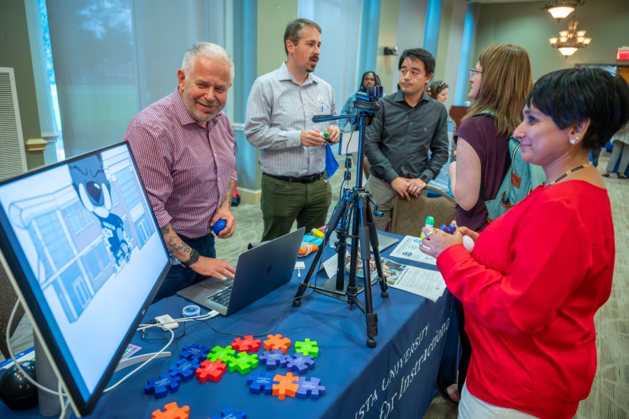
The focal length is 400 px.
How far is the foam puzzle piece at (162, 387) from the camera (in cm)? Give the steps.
Endpoints: (144, 392), (180, 379)
True size: about 8.4 cm
Size in the image = sqrt((180 - 144)^2 + (392 - 379)^2) = 38 px
Depth = focal length * true size / size in the image = 400 * 8.4 / 38 = 88.4 cm
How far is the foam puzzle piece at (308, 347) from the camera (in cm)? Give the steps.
Endpoints: (294, 348), (318, 348)
True size: about 6.3 cm
Size in the image = 318 - 294 = 24 px
Depth = focal length * true size / size in the image = 400 * 6.3 / 24 = 105.0 cm
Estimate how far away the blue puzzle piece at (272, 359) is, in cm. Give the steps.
Endpoints: (259, 361), (289, 357)
True size: about 7.5 cm
Size in the image = sqrt((289 - 259)^2 + (361 - 357)^2) = 30 px
Depth = focal length * true size / size in the image = 400 * 7.5 / 30 = 100.0 cm
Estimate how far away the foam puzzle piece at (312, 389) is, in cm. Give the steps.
Endpoints: (296, 392), (325, 392)
True size: about 6.5 cm
Size in the image = 325 - 296 = 29 px
Depth = focal length * true size / size in the image = 400 * 6.5 / 29 = 89.7 cm
